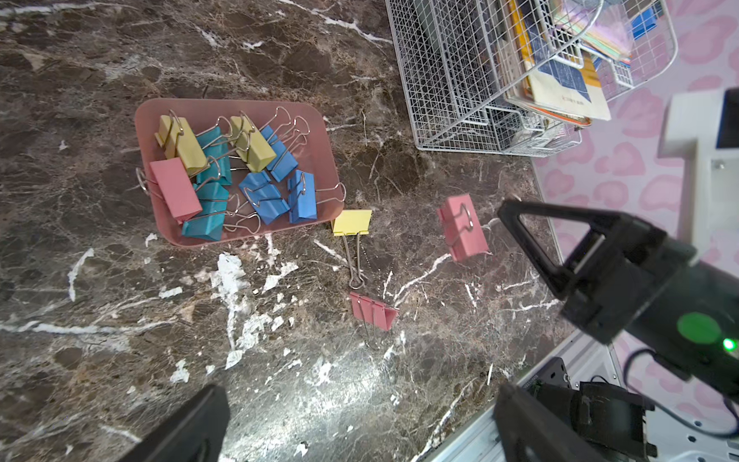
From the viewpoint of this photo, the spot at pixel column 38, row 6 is 10.1 inches away.
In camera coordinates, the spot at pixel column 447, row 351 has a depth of 16.4 inches.
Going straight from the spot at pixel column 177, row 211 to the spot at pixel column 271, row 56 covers 9.1 inches.
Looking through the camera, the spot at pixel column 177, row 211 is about 9.9 inches away.
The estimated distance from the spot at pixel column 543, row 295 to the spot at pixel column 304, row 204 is 19.9 inches.
